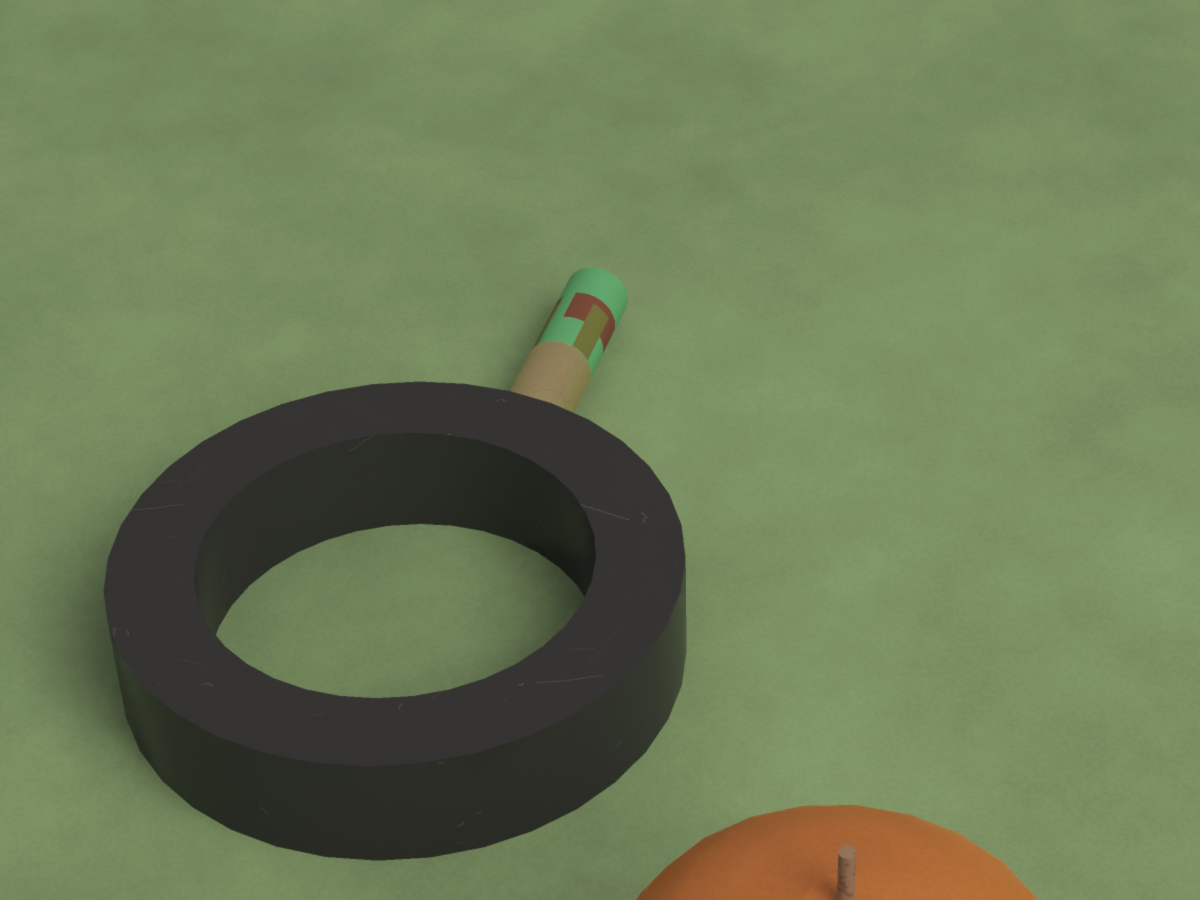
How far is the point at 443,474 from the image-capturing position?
0.55 meters

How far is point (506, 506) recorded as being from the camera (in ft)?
1.79

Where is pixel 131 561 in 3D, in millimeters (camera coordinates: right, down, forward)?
(-89, 21, 513)

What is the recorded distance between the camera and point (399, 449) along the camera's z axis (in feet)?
1.78

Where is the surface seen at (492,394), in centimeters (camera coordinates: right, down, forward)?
(-2.2, -1.1, 55.0)

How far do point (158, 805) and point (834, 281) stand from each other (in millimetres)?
210

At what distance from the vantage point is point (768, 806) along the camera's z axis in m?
0.49

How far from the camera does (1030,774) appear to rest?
0.50 metres

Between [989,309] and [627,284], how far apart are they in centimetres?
8.2

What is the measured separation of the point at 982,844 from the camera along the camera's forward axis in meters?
0.48

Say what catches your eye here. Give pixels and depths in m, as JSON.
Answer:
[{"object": "battery", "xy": [573, 339], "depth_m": 0.582}]

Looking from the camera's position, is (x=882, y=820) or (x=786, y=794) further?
(x=786, y=794)

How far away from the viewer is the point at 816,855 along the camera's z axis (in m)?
0.39

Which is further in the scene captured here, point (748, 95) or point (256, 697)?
point (748, 95)

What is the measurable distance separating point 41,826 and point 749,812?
5.08 inches

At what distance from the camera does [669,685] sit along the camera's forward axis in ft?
1.66

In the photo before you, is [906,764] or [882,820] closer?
[882,820]

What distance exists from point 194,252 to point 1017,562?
0.21m
